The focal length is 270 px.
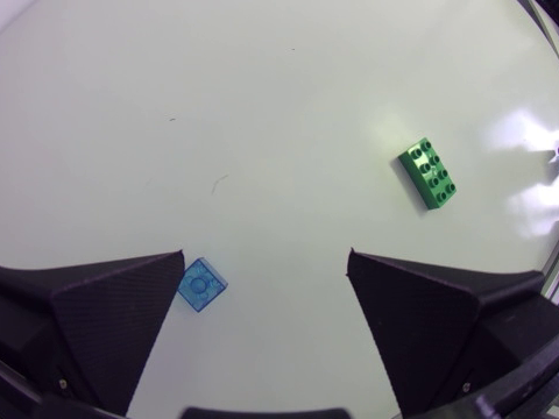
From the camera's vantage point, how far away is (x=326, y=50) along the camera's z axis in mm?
245

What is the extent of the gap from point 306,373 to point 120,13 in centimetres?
47.6

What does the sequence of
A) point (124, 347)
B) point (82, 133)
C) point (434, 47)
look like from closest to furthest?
point (124, 347) → point (82, 133) → point (434, 47)

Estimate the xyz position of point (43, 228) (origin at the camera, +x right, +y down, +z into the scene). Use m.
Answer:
(-0.251, 0.027, 0.200)

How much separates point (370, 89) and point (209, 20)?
7.83 inches

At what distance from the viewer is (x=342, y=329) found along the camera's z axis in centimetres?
21.7

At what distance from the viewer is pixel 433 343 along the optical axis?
0.056 m

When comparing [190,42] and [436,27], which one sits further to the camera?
[436,27]

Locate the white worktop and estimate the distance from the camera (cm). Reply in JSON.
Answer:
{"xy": [252, 105], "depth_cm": 23.1}

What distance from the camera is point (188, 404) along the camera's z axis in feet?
0.644

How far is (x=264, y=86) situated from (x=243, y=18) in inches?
4.09

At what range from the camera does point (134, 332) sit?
6.8 centimetres

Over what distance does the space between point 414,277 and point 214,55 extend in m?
0.266

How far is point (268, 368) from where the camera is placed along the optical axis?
208 millimetres

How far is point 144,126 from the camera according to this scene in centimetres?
22.1

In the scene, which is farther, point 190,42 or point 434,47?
point 434,47

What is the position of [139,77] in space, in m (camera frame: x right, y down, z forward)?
(-0.147, -0.138, 0.225)

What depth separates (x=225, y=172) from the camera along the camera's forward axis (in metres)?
0.222
